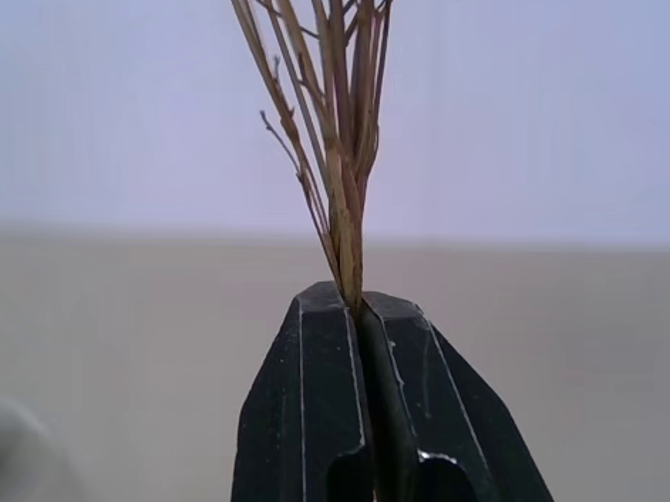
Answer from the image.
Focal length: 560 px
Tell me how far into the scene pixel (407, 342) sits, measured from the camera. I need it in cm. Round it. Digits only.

7

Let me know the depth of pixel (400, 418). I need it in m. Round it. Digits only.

0.06

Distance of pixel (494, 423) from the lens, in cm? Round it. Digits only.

7

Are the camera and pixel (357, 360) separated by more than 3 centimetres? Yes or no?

Yes

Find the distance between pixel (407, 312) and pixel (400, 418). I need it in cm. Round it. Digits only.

2

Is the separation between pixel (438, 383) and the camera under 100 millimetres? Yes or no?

Yes

